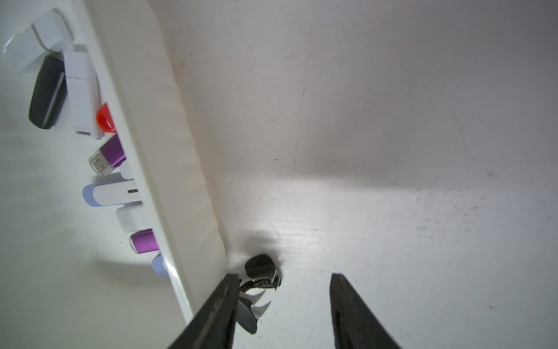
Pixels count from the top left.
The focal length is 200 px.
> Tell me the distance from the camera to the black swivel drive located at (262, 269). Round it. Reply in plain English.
The camera depth at the black swivel drive located at (262, 269) is 0.16 metres.
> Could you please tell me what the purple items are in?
In the white container.
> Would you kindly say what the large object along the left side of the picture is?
It is a white, open-topped container.
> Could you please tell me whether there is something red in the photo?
Yes, there is a small red item in view.
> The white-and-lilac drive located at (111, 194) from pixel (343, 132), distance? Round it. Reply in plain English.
Measured in 3D, the distance from the white-and-lilac drive located at (111, 194) to pixel (343, 132) is 0.18 metres.
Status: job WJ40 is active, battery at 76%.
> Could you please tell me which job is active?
The active job is WJ40.
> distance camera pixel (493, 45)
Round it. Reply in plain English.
In this image, the depth of pixel (493, 45) is roughly 0.11 metres.
